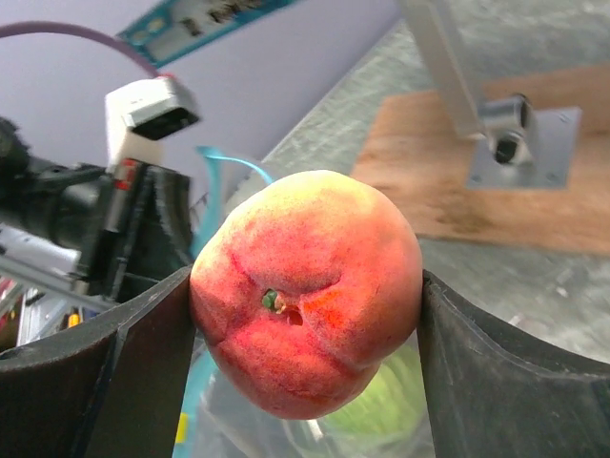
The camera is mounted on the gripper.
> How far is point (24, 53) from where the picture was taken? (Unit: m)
Somewhere near 0.590 m.
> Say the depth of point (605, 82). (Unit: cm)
40.5 cm.
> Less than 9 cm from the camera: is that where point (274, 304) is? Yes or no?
No.
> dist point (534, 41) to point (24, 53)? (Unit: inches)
Roughly 27.1 in in a straight line.
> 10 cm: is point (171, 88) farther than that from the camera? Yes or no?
Yes.
